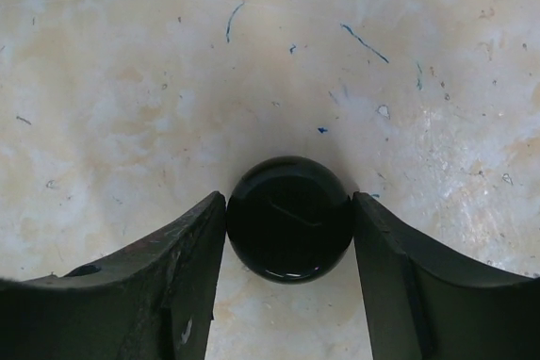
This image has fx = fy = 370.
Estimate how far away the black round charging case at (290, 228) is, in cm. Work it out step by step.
True size ≈ 4.8 cm
Edge pixels: (290, 156), (290, 283)
Size in the image = 283 - 156 = 127 px
Depth = focal length · true size / size in the image = 370 · 4.8 / 127 = 14.0 cm
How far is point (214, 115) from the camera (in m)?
0.155
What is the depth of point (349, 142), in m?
0.151
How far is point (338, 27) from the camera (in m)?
0.149
